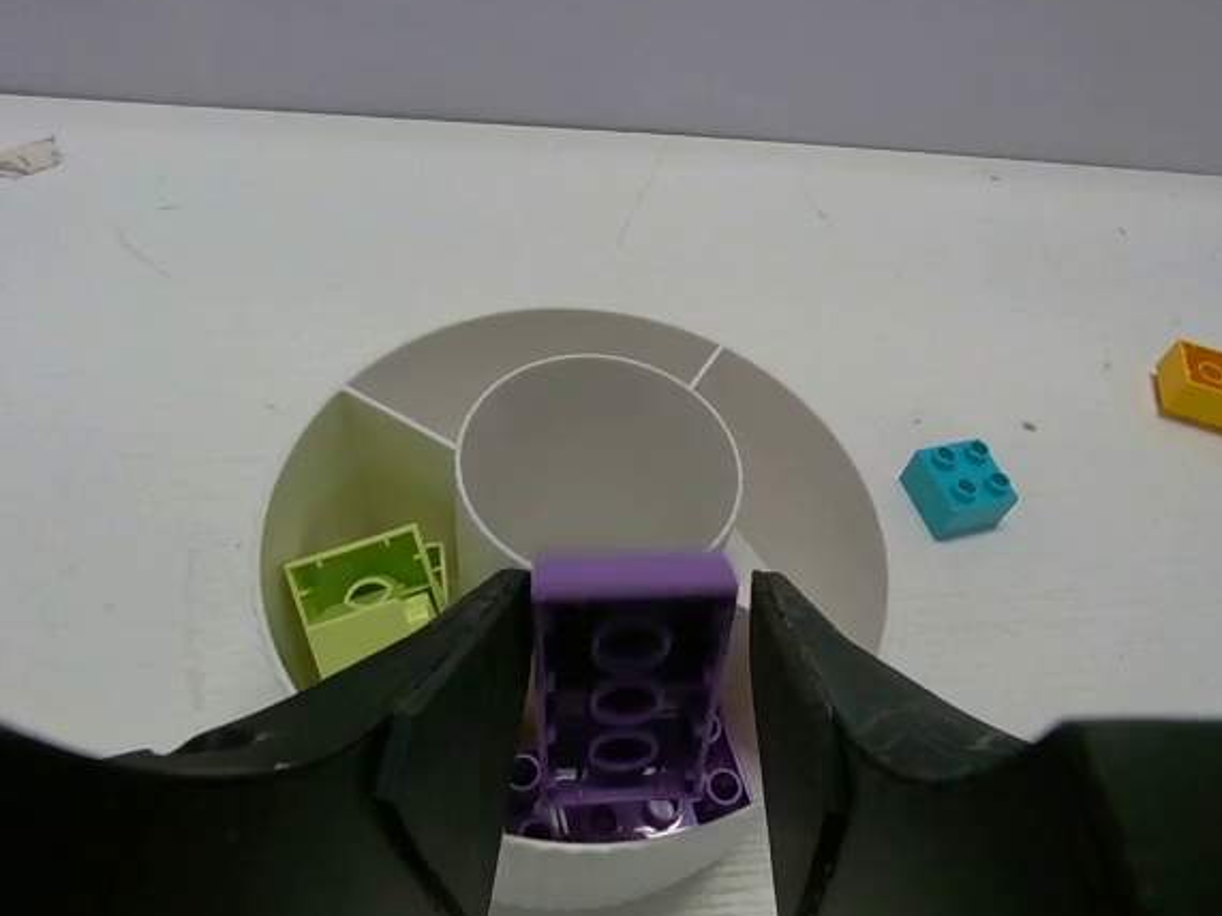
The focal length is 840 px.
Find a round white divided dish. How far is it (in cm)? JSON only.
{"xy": [369, 471], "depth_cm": 21.6}
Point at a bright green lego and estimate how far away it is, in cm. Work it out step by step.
Position in the image: (396, 600)
Edges: (303, 621), (444, 572)
Size in pixels = √((444 − 303)² + (621 − 572)²) = 149 px
Physical size ≈ 3.4 cm
Depth = focal length × physical size ÷ size in pixels = 840 × 3.4 ÷ 149 = 19.2 cm
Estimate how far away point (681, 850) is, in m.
0.171
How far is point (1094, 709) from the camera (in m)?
0.301
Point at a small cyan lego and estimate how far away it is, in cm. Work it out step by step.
Position in the image: (957, 489)
Edges: (935, 448), (983, 529)
Size in pixels = √((983 − 935)² + (529 − 448)²) = 94 px
Physical size ≈ 3.7 cm
Depth = focal length × physical size ÷ size in pixels = 840 × 3.7 ÷ 94 = 33.1 cm
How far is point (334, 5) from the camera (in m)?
0.396
